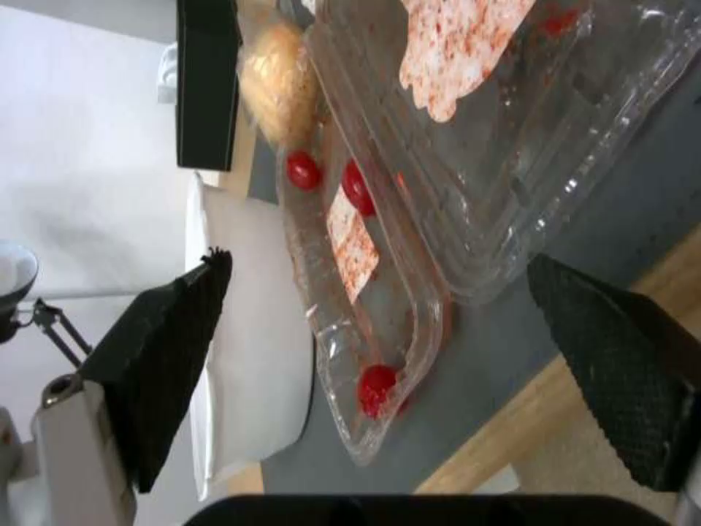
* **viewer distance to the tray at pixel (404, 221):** 19 cm
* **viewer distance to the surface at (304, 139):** 31 cm
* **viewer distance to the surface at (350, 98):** 22 cm
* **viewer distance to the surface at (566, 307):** 10 cm
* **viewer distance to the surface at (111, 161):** 72 cm
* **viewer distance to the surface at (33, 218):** 73 cm
